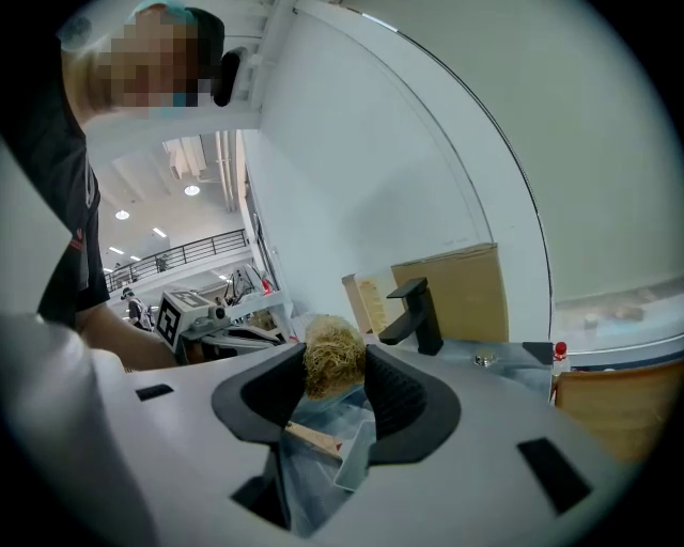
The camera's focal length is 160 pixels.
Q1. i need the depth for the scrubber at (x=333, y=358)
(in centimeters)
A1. Roughly 8.9 centimeters.

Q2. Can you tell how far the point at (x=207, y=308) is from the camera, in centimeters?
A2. Roughly 20.4 centimeters.

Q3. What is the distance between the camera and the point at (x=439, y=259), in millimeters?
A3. Roughly 331 millimeters.

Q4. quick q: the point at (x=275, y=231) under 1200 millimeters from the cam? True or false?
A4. False.

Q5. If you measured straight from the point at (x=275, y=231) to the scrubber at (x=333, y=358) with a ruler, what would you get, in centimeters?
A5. Roughly 180.8 centimeters.

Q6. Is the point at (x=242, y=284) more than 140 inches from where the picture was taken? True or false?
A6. False.

